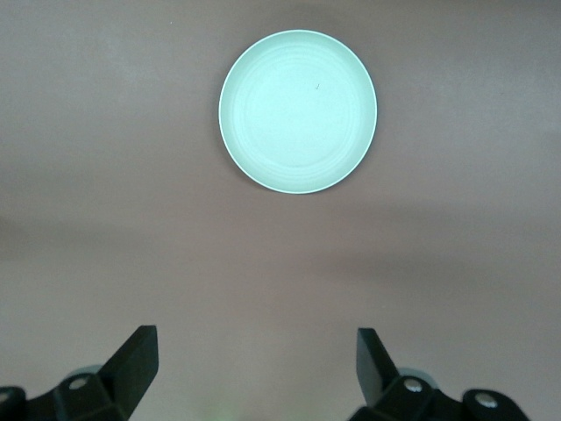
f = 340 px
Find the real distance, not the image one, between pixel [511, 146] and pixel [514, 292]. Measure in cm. 25.4 cm.
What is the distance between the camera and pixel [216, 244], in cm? 55.6 cm.
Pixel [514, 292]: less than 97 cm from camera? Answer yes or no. Yes.
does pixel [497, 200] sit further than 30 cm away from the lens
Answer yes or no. Yes.
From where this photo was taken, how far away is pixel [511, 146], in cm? 51.9 cm.
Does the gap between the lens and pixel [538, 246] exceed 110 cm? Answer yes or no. No.
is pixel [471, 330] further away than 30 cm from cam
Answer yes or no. Yes.
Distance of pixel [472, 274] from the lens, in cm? 57.2 cm.
